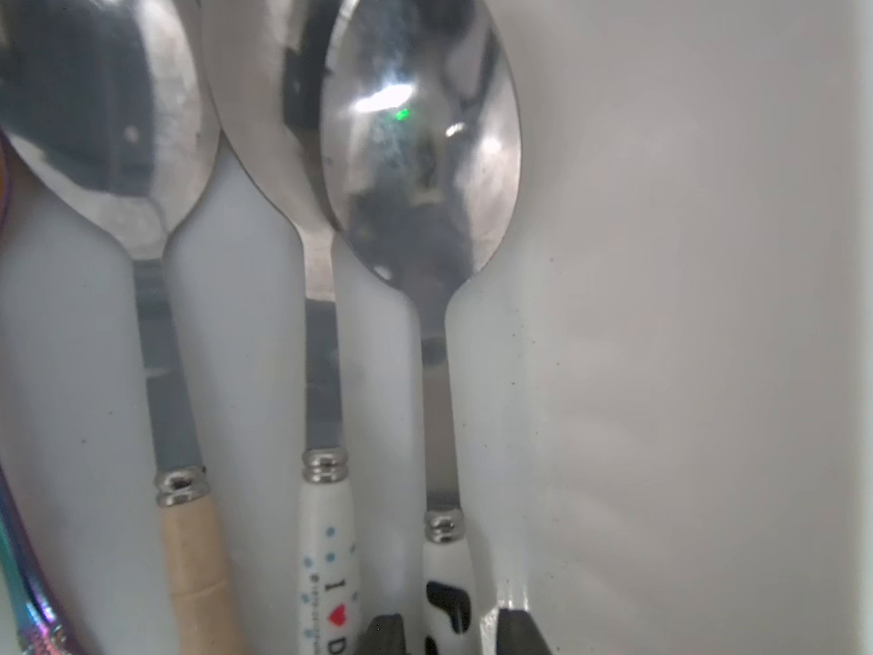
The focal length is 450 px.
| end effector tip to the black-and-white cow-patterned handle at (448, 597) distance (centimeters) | 1.0 |
